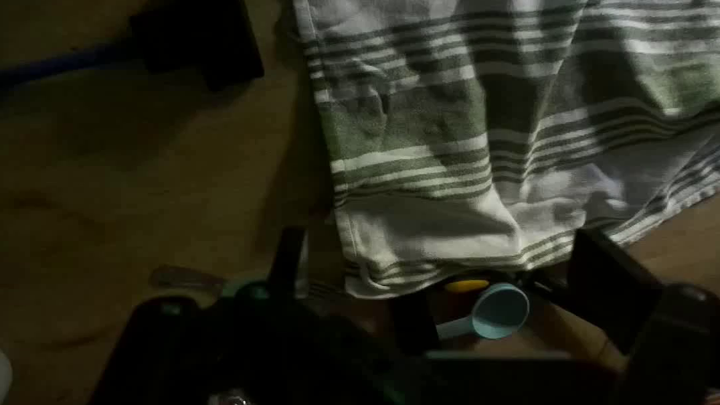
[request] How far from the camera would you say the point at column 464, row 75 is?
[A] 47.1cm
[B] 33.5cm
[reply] [A]
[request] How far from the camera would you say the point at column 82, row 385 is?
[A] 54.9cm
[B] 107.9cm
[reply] [A]
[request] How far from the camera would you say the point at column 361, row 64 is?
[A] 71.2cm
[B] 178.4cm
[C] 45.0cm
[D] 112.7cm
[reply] [C]
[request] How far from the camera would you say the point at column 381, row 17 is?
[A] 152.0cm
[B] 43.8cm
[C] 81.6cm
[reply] [B]
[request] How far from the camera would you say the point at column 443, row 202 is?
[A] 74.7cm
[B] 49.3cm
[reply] [B]
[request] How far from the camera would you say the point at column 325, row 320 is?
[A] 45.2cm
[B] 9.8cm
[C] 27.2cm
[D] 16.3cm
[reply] [B]
